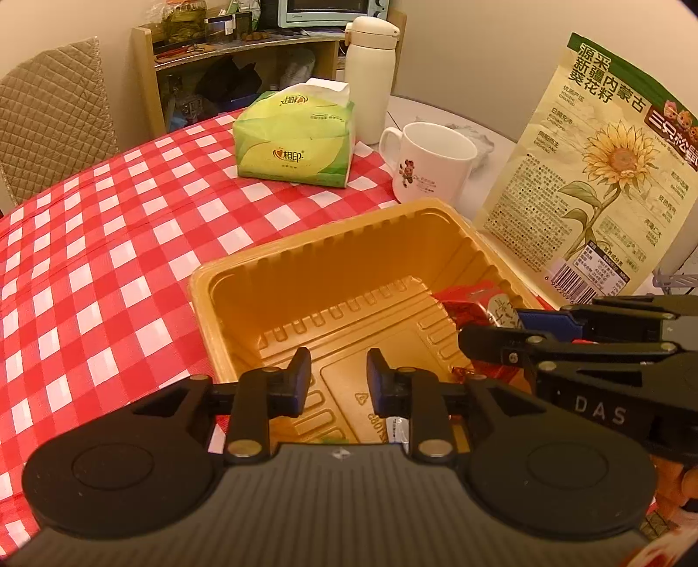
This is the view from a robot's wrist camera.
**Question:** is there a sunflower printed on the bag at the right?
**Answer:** Yes, there is.

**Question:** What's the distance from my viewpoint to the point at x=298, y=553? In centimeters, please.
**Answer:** 3.5 cm

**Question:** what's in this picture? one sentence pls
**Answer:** A black gripper is reaching over a yellow-orange plastic tray on a table with a red and white checkered cloth, with household items around it.

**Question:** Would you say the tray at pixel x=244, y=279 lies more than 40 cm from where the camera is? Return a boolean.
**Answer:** False

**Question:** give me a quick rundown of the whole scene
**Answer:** A table with a checkered cloth holds a plastic tray with a red shiny wrapper in it, and black gripper parts are in the foreground. Behind the tray are a green tissue pack, a white mug, a white bottle and a printed bag. A quilted chair and a wooden shelf unit are in the background.

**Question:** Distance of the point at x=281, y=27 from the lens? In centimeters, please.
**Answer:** 80.9 cm

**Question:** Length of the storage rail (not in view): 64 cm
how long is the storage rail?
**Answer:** 64 cm

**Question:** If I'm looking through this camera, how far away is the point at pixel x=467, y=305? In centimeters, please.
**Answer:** 16.3 cm

